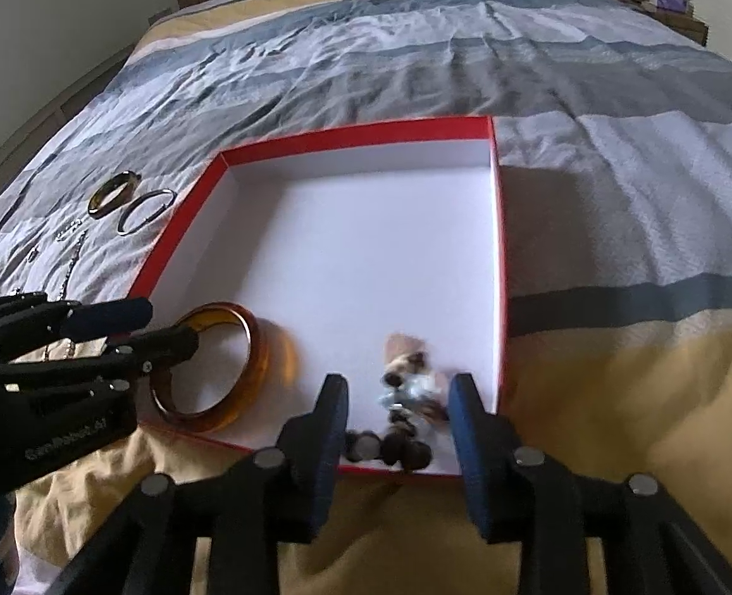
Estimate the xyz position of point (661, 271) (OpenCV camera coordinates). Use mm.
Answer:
(156, -13, 162)

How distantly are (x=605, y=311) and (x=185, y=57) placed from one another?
1.222 m

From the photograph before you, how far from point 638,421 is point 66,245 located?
1.677ft

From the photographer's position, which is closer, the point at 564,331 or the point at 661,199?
the point at 564,331

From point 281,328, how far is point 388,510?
110 mm

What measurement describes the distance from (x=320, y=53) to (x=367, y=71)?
0.179 metres

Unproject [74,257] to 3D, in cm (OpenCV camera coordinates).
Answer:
(-30.3, -3.7, 31.6)

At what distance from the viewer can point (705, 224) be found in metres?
0.167

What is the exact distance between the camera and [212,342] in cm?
21.2

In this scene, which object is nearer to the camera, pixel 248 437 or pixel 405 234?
pixel 248 437

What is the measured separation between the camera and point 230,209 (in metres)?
0.288

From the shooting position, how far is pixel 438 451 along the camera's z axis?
5.40 inches

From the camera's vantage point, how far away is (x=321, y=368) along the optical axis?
185 mm

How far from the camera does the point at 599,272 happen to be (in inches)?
6.83

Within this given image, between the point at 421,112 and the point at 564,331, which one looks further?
the point at 421,112

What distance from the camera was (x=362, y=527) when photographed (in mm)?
135

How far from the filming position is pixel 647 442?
0.122 metres

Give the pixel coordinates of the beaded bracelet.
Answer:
(405, 414)
